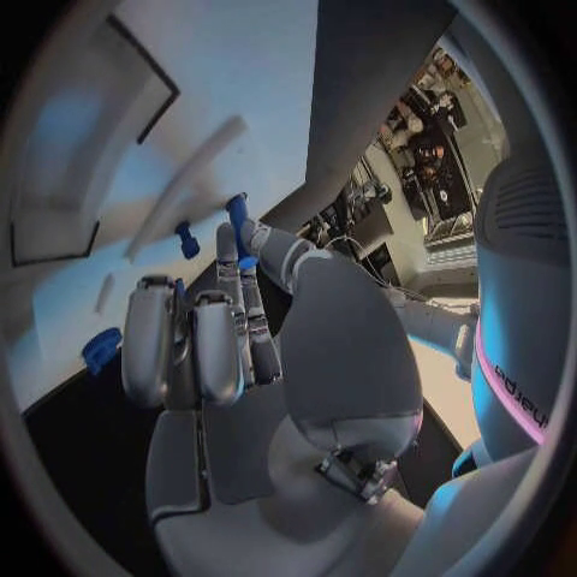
How long would a straight line from the point at [226, 159] to the blue peg at pixel [237, 215] be?
A) 8.4 centimetres
B) 4.0 centimetres
C) 1.9 centimetres
Answer: B)
What's the depth to the point at [325, 124]?
A) 17.0 centimetres
B) 12.0 centimetres
Answer: B)
Give me the depth of the blue peg at pixel [237, 215].
A) 23.6 centimetres
B) 12.1 centimetres
Answer: B)
Say how far the point at [325, 124] is from the point at [298, 129].
A) 6.6 centimetres
B) 3.7 centimetres
C) 11.7 centimetres
D) 20.6 centimetres
Answer: B)
Where along the depth axis is the point at [244, 208], counting from the camera?
A) 3.1 centimetres
B) 6.2 centimetres
C) 24.9 centimetres
D) 12.4 centimetres
Answer: D)
